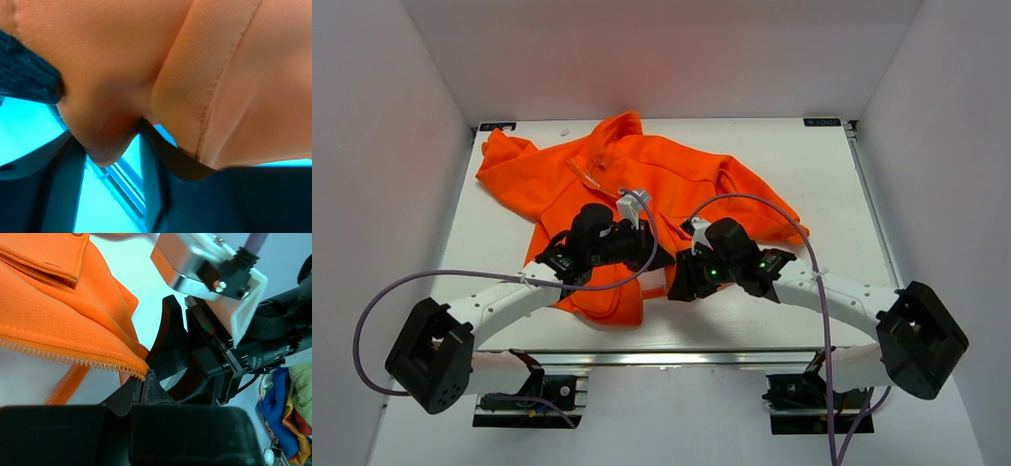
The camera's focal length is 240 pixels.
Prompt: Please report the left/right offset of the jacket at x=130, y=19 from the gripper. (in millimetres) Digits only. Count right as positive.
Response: 8

